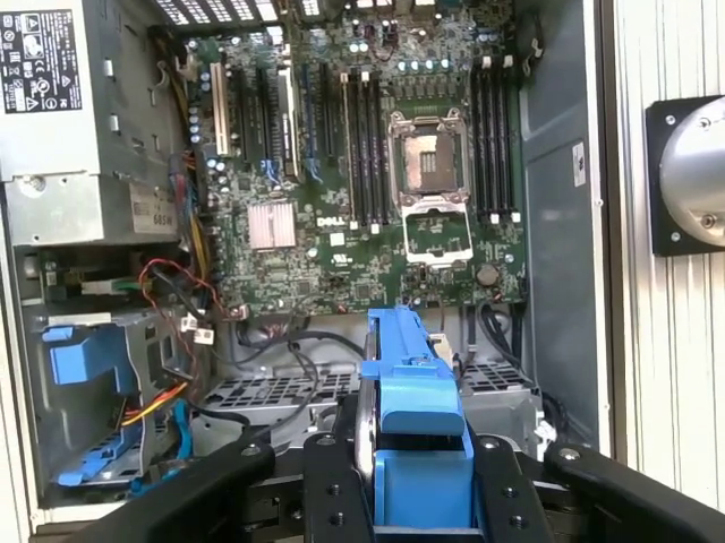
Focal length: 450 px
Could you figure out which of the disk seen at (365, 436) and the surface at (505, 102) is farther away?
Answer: The surface at (505, 102)
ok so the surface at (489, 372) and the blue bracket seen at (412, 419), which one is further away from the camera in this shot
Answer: The surface at (489, 372)
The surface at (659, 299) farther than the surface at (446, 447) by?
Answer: Roughly 378mm
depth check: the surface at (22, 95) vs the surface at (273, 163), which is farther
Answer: The surface at (273, 163)
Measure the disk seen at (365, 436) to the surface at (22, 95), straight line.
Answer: Roughly 339mm
